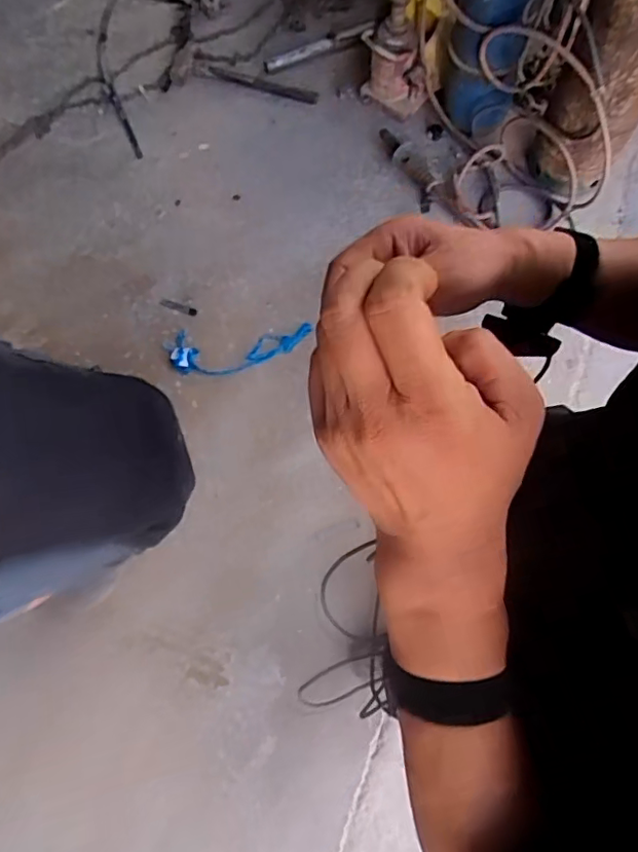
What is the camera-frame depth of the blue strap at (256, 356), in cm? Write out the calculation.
Edges: (167, 351), (307, 339)
Actual size across the line of sight ≈ 39.6 cm
Apparent size = √((307 - 167)² + (351 - 339)²) = 141 px
Focal length ≈ 580 px
Depth = focal length · actual size / apparent size = 580 · 39.6 / 141 = 162.9 cm
